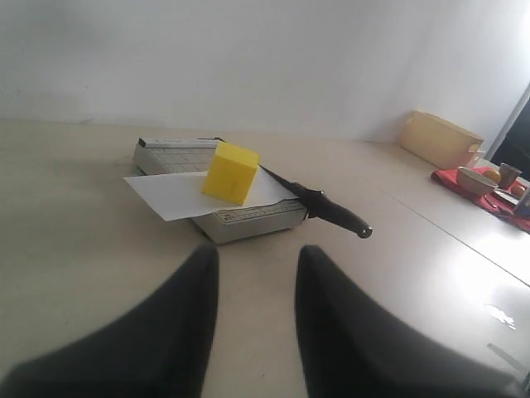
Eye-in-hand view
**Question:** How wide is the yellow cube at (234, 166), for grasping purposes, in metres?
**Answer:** 0.060 metres

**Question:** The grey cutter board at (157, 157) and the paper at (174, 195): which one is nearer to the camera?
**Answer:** The paper

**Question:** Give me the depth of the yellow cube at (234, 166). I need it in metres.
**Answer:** 0.531 metres

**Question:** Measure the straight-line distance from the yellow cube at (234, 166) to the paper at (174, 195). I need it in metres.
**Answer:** 0.088 metres

